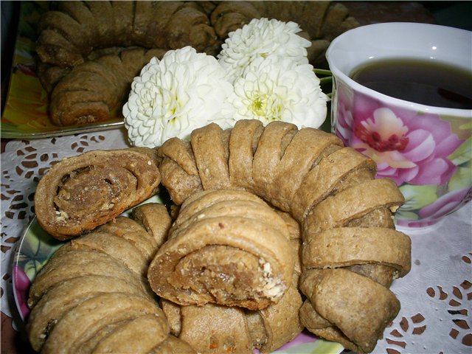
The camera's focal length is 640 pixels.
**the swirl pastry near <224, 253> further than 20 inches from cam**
no

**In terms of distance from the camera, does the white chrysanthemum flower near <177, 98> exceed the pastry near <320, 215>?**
yes

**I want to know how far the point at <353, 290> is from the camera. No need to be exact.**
11 inches

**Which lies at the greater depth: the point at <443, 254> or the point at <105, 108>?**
the point at <105, 108>

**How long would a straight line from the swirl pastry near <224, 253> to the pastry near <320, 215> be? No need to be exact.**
2 inches

